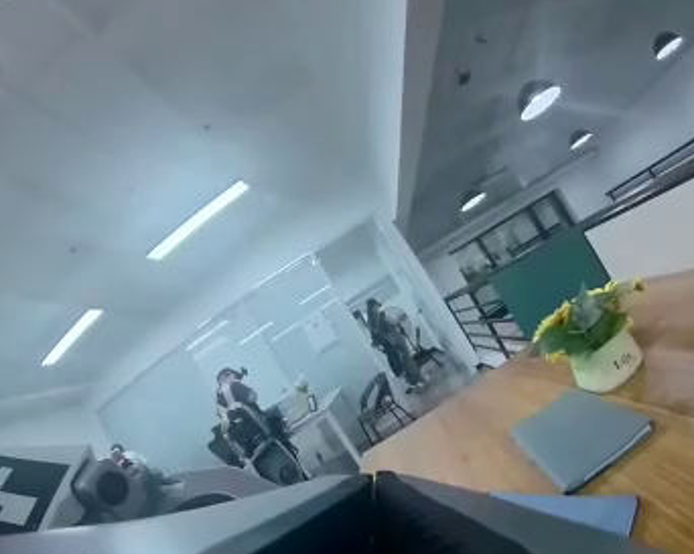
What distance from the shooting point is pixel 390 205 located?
3630 millimetres

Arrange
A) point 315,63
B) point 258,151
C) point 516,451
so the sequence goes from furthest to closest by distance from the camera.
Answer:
1. point 258,151
2. point 315,63
3. point 516,451

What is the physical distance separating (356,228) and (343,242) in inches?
10.27

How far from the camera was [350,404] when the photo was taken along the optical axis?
3.38 metres

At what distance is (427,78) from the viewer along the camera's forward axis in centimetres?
163.8

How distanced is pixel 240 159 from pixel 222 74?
1.02 m

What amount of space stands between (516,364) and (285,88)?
3.10 meters

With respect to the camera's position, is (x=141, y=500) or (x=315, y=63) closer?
(x=141, y=500)

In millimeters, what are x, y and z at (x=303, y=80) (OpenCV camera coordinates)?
(-444, -1924, 2802)

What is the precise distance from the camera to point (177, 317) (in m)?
4.05

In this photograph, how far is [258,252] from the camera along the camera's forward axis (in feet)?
13.09

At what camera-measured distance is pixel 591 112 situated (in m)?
4.28

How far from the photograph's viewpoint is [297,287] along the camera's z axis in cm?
385.1

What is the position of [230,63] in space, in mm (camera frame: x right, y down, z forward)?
(-998, -1815, 2333)

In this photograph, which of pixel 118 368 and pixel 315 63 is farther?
pixel 118 368

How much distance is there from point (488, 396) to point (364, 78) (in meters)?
2.29

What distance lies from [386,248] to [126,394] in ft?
13.99

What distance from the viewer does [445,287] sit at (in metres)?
5.13

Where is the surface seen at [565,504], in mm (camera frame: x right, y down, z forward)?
(254, 260, 246)

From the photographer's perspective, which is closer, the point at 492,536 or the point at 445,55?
the point at 492,536

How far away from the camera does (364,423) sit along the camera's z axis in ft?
9.98

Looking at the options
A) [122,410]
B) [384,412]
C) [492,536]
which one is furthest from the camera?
[122,410]

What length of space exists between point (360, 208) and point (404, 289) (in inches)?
45.71
